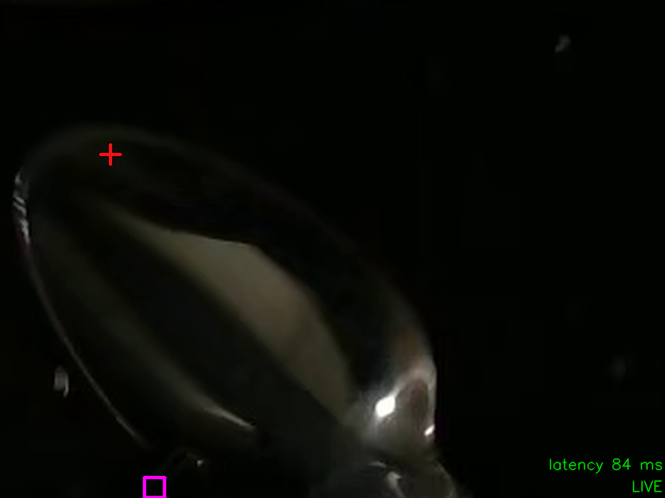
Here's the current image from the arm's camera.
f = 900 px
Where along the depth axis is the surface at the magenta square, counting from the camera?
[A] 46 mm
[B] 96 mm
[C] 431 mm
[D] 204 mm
[B]

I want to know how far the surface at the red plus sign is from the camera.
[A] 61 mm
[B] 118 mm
[B]

